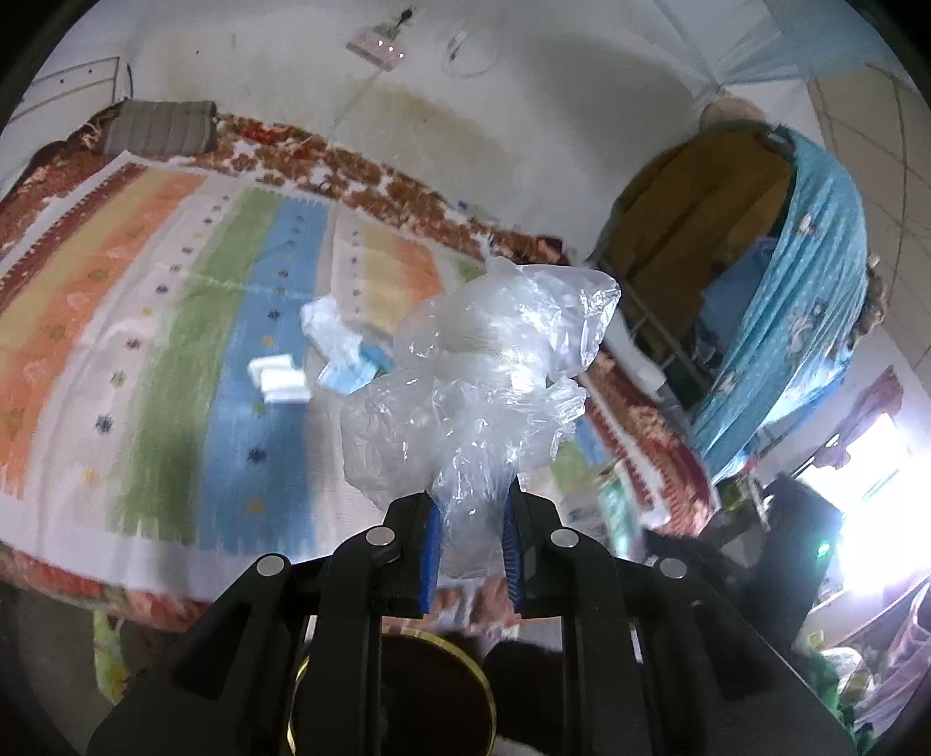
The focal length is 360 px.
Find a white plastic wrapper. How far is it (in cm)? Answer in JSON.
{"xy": [480, 402], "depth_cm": 11.4}
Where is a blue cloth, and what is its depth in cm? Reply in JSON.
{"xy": [745, 392], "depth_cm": 86.1}
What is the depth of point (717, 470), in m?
1.13
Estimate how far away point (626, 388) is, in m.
1.02
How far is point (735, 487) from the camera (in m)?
2.36
